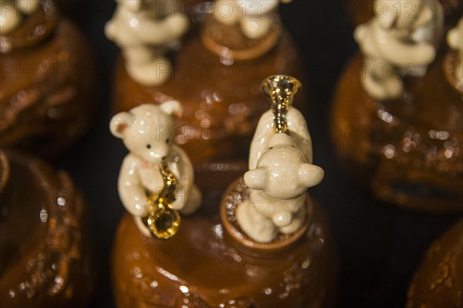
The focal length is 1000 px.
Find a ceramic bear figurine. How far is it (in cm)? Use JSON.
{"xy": [278, 170], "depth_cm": 34.2}
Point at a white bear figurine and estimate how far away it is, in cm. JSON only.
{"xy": [150, 156], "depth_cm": 36.7}
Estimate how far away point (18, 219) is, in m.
0.403
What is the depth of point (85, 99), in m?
0.482
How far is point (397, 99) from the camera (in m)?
0.447
